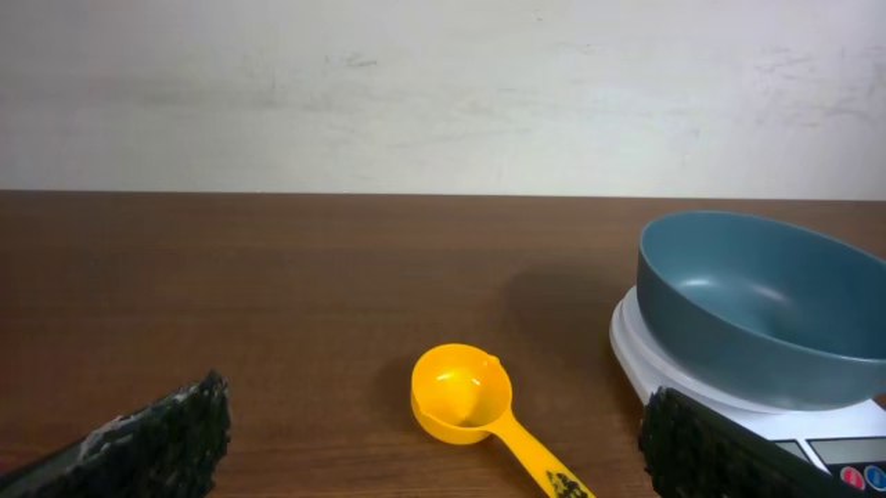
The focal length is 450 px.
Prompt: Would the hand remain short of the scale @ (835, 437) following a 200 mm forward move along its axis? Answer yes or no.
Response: No

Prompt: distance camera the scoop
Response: 301 mm

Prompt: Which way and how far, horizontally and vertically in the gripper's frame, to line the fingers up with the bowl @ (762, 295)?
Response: Right by 254 mm; down by 117 mm

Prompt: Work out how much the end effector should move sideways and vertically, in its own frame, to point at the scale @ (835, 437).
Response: Right by 241 mm; down by 152 mm

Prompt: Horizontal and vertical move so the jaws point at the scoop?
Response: Right by 13 mm; down by 158 mm

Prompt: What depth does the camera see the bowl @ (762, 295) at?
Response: 355 mm

